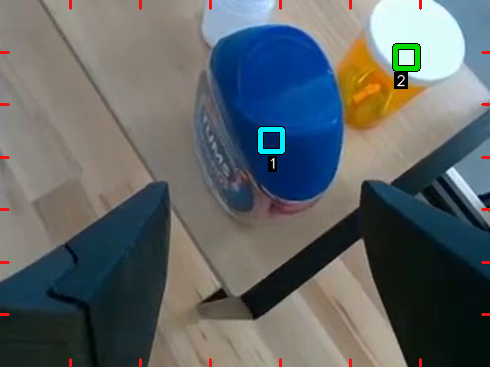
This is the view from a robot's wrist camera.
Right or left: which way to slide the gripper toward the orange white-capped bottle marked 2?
right
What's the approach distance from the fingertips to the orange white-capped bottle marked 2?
110mm
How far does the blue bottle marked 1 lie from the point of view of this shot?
162mm
